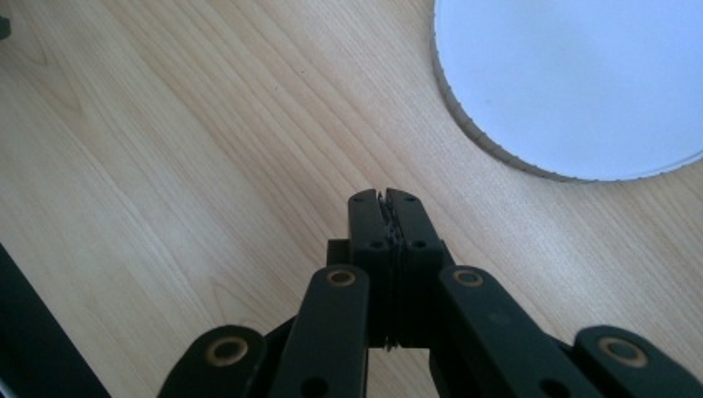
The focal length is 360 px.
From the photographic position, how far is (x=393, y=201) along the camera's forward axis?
0.113 metres

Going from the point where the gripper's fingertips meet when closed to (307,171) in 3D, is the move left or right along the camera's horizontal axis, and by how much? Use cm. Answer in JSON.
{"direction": "left", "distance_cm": 3.4}

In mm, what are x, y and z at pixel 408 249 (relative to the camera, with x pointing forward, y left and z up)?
(80, -13, -11)

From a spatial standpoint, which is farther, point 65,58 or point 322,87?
point 65,58

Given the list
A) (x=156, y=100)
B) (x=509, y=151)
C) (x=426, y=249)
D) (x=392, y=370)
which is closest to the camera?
(x=426, y=249)

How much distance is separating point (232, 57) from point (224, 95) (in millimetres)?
24

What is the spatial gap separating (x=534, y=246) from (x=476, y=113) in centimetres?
7.8

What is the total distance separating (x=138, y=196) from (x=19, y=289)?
4.18 inches

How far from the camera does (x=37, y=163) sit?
0.235 m

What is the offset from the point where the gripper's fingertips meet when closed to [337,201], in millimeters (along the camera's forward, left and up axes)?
(96, 17, 5)

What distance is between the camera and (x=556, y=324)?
0.629 feet

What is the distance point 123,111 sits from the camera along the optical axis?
22.7 centimetres

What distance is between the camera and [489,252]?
0.646ft

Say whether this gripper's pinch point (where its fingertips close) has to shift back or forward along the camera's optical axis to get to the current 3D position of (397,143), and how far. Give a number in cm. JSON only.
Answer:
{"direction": "forward", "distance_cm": 9.2}

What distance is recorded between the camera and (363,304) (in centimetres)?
6.5

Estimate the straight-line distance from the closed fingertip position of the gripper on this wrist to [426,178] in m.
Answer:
0.097

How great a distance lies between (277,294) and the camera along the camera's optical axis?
0.212 m

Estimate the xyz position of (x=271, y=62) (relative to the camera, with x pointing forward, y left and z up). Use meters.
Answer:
(0.214, 0.048, 0.081)

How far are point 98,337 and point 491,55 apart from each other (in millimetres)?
289

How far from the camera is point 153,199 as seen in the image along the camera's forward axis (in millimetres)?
224

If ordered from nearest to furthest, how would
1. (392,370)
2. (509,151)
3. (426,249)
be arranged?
1. (426,249)
2. (509,151)
3. (392,370)

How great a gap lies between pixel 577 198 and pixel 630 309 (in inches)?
2.51

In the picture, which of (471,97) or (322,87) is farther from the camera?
(322,87)

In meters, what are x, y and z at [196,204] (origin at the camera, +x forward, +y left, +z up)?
(0.220, 0.094, -0.004)

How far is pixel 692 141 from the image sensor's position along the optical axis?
0.175m

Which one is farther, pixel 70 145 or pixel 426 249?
pixel 70 145

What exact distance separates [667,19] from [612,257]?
4.84 inches
